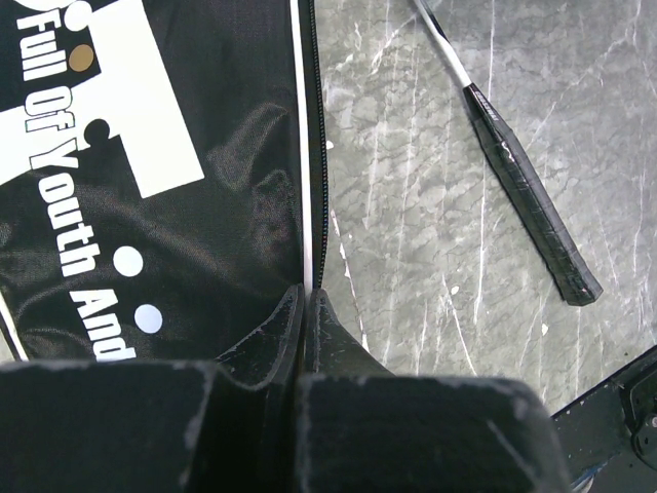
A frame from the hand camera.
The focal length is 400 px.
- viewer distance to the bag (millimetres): 169
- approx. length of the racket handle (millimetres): 207
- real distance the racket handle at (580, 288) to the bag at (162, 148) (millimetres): 336
